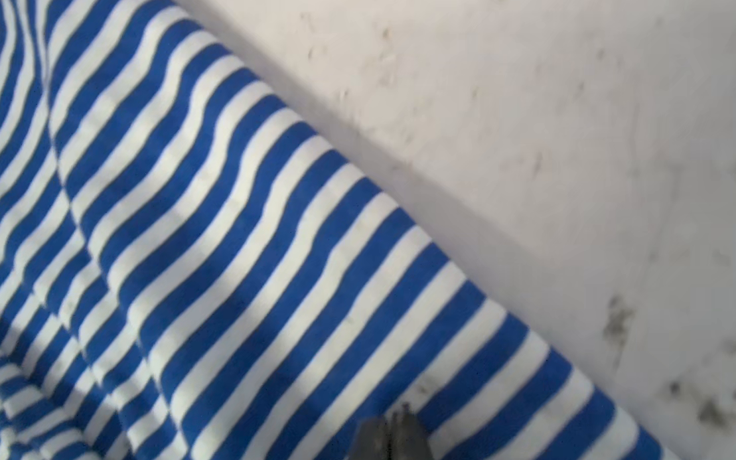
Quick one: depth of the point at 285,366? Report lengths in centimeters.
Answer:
10.3 centimeters
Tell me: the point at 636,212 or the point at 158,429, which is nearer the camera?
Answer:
The point at 636,212
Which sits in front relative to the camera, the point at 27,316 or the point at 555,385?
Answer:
The point at 555,385
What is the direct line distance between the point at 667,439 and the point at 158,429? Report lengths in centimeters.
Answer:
11.2 centimeters
